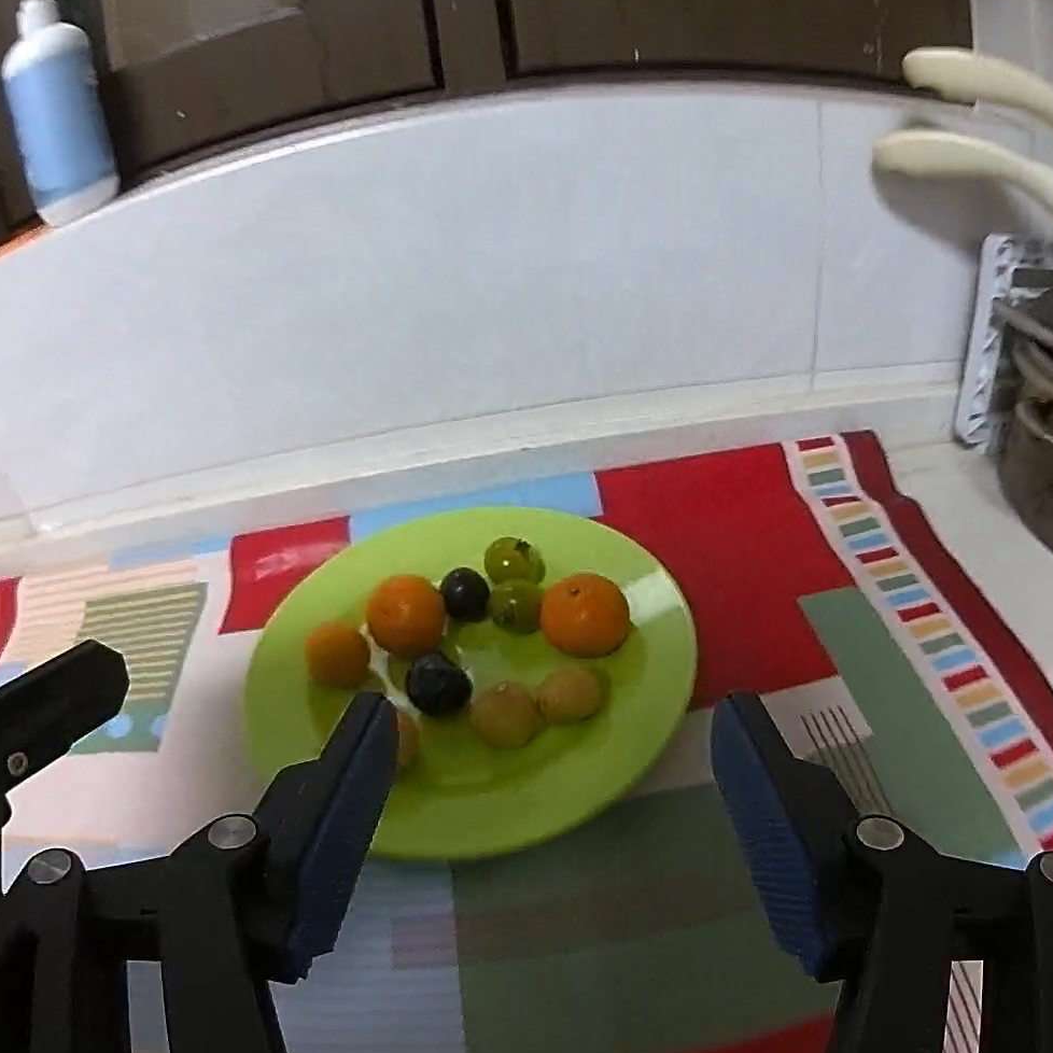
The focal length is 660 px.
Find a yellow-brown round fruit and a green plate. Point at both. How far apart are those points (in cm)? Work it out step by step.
Yellow-brown round fruit: at (572, 695), depth ≈ 27.6 cm
Green plate: at (464, 801), depth ≈ 24.6 cm
Difference in the image plane ≈ 5.7 cm
Depth difference = 27.6 − 24.6 = 3.0 cm
Total distance = √(difference in the image plane² + depth difference²) = √(5.7² + 3.0²) = 6.4 cm
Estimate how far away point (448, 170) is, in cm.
31.4
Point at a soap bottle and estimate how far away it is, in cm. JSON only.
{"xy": [69, 145], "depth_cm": 26.6}
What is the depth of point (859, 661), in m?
0.293
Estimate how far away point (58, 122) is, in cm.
25.2
